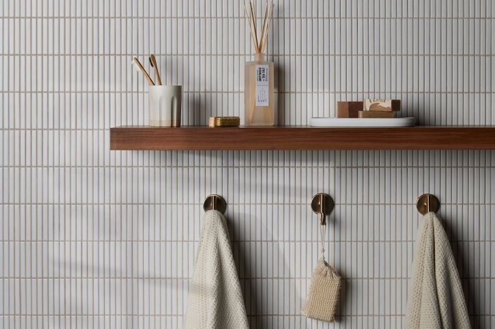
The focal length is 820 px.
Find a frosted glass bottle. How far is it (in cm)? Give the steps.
Location: (259, 92)
Opposite edges: (259, 54), (259, 125)
Span in the image = 125 - 54 = 71 px
Real span: about 18.1 cm
Distance = focal length * real span / span in the image = 820 * 18.1 / 71 = 209.0 cm
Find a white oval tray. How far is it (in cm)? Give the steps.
Location: (362, 122)
Opposite edges: (309, 122), (415, 121)
Span in the image = sqrt((415 - 309)^2 + (122 - 121)^2) = 106 px
Real span: about 26.0 cm
Distance = focal length * real span / span in the image = 820 * 26.0 / 106 = 201.1 cm
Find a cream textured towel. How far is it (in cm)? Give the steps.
Location: (435, 281)
Opposite edges: (429, 212), (439, 328)
Span in the image = sqrt((439 - 429)^2 + (328 - 212)^2) = 116 px
Real span: about 29.9 cm
Distance = focal length * real span / span in the image = 820 * 29.9 / 116 = 211.4 cm
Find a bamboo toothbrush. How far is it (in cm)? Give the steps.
Location: (156, 69)
Opposite edges: (151, 54), (160, 85)
Span in the image = sqrt((160 - 151)^2 + (85 - 54)^2) = 32 px
Real span: about 8.2 cm
Distance = focal length * real span / span in the image = 820 * 8.2 / 32 = 210.1 cm
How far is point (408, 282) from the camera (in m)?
2.205
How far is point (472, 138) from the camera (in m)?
1.979
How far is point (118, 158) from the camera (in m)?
2.187
